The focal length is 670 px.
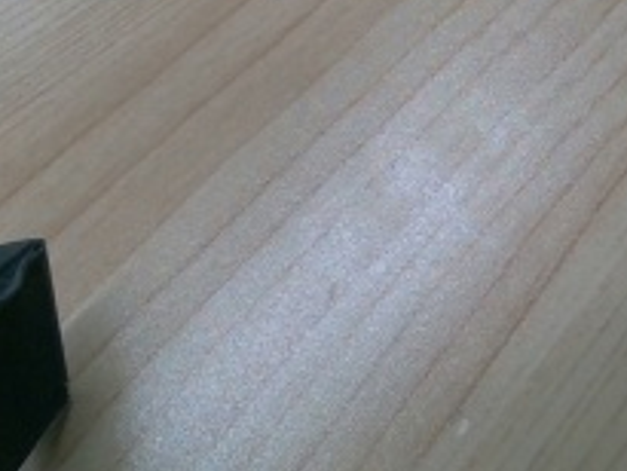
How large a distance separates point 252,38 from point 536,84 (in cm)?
5.3

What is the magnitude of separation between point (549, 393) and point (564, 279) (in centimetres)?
1.8

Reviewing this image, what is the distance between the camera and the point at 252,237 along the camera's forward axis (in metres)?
0.11

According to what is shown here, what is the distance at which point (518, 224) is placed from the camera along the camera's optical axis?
107 mm

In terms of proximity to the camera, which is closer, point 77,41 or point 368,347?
point 368,347

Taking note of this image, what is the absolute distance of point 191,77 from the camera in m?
0.12

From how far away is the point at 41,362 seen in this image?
0.265 feet

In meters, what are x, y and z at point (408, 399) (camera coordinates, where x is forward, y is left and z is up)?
(0.095, -0.014, -0.024)

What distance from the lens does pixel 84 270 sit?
0.11 meters

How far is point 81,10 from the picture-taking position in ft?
0.43

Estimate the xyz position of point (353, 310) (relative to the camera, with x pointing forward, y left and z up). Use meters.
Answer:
(0.102, -0.006, -0.012)

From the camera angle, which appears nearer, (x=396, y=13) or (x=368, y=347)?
(x=368, y=347)

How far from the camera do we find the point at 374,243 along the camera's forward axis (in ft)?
0.35

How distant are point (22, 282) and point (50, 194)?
39 mm

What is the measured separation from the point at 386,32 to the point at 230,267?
2.13 inches

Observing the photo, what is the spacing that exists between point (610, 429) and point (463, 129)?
0.178 ft

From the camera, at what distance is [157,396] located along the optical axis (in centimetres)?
9.7

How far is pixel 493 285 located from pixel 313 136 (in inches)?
1.57

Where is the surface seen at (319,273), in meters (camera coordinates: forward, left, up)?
(0.105, -0.001, -0.006)

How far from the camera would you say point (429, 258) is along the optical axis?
105 mm
